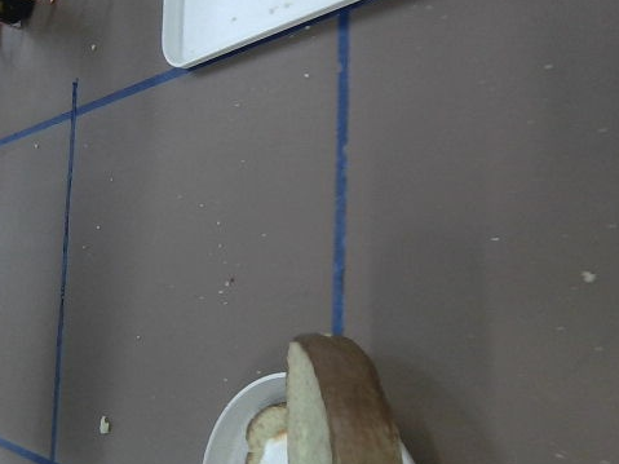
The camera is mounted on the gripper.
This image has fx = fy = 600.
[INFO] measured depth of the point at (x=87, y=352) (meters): 0.623
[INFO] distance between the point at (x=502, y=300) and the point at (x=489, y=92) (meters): 0.119
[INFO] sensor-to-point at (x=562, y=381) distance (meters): 0.302
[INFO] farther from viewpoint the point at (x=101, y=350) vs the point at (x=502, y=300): point at (x=101, y=350)
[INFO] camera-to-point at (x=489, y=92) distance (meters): 0.345
